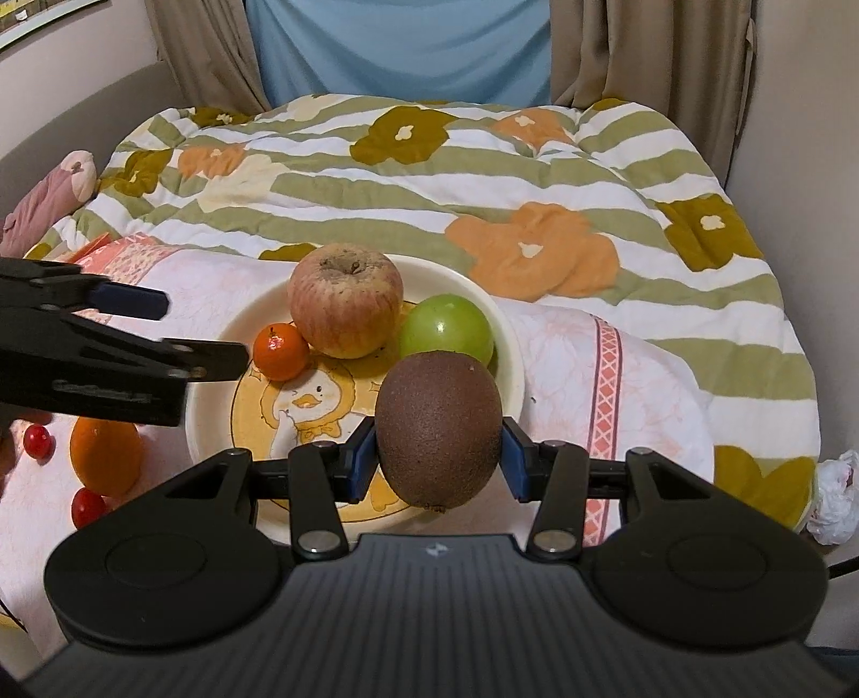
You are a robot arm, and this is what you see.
What does the kiwi measure across (centimetres)? A rough figure will do.
=> 4
From the camera, how far is the kiwi (centimetres)? A rough figure will do.
=> 12
Where along the depth axis is the plate at x=332, y=396, counting from the camera (centimetres)? A rough figure will do.
=> 24
distance camera the flowered quilt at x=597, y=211
Answer in centimetres. A rough figure will do.
=> 62
